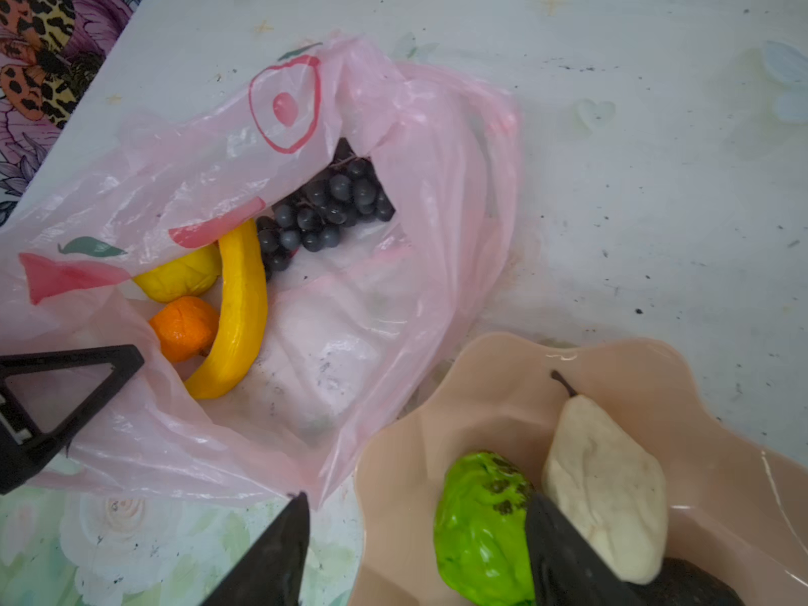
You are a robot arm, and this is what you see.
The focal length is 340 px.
Input: Would a gripper nudging the banana at (242, 314) straight to the image's vertical midline push it right or left?
Output: Right.
Input: If the banana at (242, 314) gets towed away from the middle of the image, which side goes last, right or left?
Output: Right.
